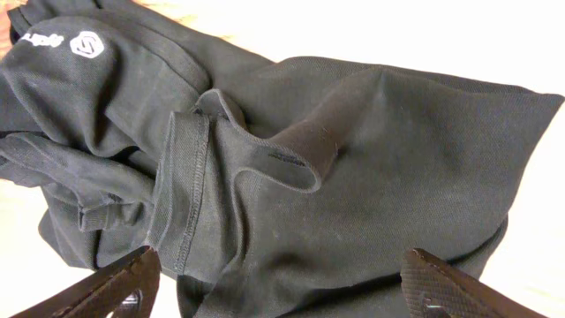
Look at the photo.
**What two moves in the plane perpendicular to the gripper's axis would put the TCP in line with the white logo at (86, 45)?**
left 0.126m, then up 0.061m

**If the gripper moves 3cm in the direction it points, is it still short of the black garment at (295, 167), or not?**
yes

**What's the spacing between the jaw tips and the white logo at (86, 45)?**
0.187m

